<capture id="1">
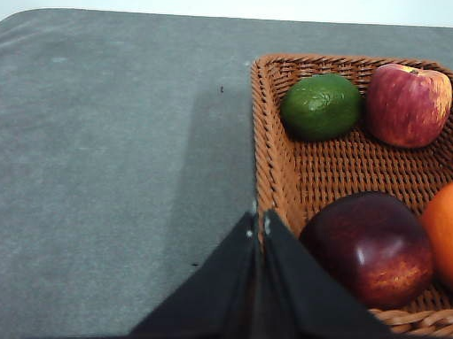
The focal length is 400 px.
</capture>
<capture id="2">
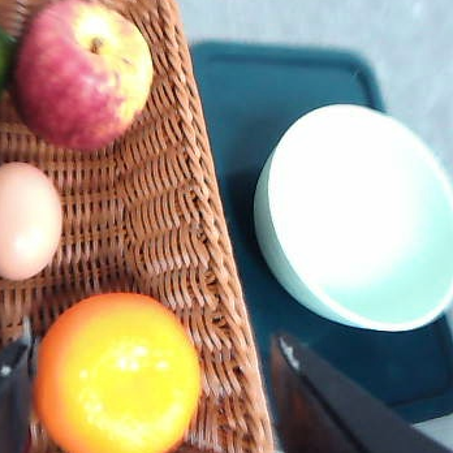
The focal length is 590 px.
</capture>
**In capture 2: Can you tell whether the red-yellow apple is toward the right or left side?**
Left.

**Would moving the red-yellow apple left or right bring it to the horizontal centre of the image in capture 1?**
Left.

